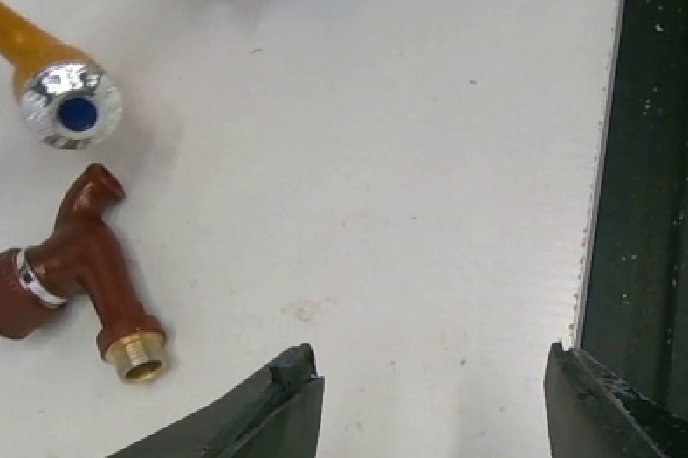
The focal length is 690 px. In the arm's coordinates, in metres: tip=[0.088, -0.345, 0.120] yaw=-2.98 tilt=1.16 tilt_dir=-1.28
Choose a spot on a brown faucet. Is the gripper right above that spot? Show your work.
Brown faucet: at (14, 294)
Where the gripper would land: (529, 404)
Gap right in the image ≈ -0.217 m
Gap up in the image ≈ 0.051 m
Image right, in the arm's axes = (cos(yaw), sin(yaw)) = (cos(-2.98), sin(-2.98)) = (-0.987, -0.161)
Image up, in the arm's axes = (-sin(yaw), cos(yaw)) = (0.161, -0.987)
Move = gap right × image right + gap up × image up = -0.217 × (-0.987, -0.161) + 0.051 × (0.161, -0.987) = (0.222, -0.015) m
Goal = tip + move = (0.088, -0.345) + (0.222, -0.015) = (0.310, -0.360) m
Distance to move = √(0.222² + (-0.015)²) = 0.223 m
Lined up (within 0.02 m)? 0.223 ≥ 0.02, so no
